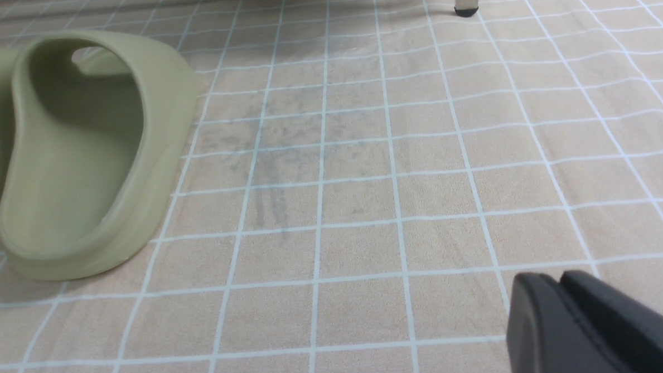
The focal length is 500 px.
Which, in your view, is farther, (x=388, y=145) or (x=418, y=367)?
(x=388, y=145)

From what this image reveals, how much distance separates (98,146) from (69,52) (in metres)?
0.076

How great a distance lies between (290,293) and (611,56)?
0.311 meters

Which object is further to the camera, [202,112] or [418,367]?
[202,112]

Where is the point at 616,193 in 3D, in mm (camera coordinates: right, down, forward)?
(164, 4, 287)

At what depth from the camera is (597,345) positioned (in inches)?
2.97

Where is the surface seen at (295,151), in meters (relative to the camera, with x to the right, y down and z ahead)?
(-0.025, -0.025, 0.355)

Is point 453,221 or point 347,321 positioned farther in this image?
point 453,221

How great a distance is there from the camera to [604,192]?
0.290m

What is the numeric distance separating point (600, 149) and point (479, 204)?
9.1 centimetres

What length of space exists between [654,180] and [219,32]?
396mm

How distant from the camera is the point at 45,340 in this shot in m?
0.264

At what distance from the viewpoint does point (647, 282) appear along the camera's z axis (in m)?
0.243

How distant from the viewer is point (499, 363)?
0.224 metres

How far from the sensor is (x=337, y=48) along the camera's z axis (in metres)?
0.455

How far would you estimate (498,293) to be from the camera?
0.822 feet

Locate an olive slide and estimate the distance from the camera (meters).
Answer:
(94, 150), 0.355 meters

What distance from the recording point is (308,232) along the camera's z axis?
0.976ft
